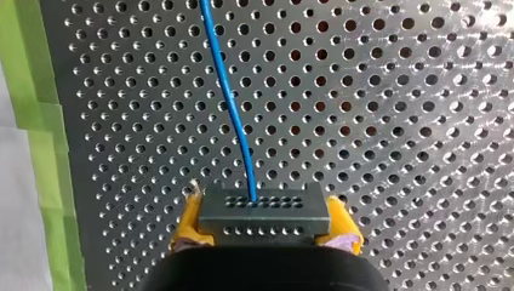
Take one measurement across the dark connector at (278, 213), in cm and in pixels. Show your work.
Real size ≈ 4.0 cm
Edges: (199, 215), (329, 213)
Size in the image = sqrt((329 - 199)^2 + (215 - 213)^2) = 130 px
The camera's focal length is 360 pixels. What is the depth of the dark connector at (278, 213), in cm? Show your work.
Depth = focal length * real size / size in the image = 360 * 4.0 / 130 = 11.1 cm
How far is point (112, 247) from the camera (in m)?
0.38
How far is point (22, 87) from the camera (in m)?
0.33
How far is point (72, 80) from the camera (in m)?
0.32
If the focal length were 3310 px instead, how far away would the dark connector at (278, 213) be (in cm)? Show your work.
Depth = focal length * real size / size in the image = 3310 * 4.0 / 130 = 101.8 cm
